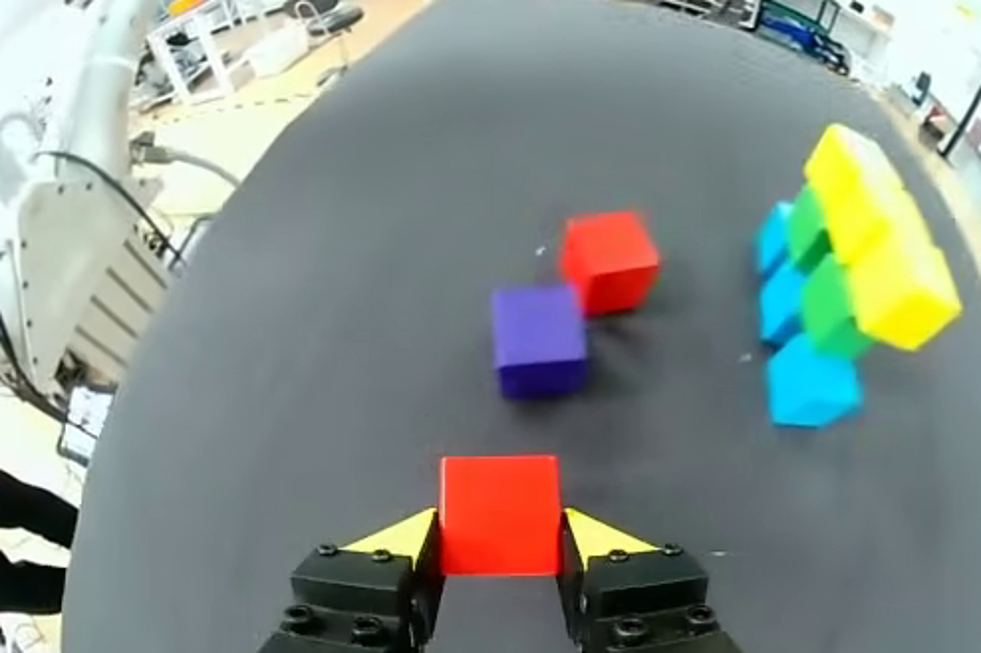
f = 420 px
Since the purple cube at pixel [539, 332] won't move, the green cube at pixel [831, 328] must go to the left in the image to meet it.
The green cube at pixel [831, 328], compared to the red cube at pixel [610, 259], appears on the right side in the image.
